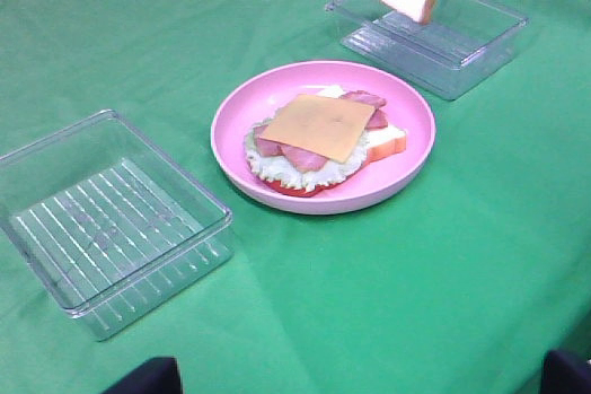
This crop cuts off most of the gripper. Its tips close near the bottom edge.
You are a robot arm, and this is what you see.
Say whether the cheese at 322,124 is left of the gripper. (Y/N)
Y
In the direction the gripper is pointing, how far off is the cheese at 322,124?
approximately 42.3 cm
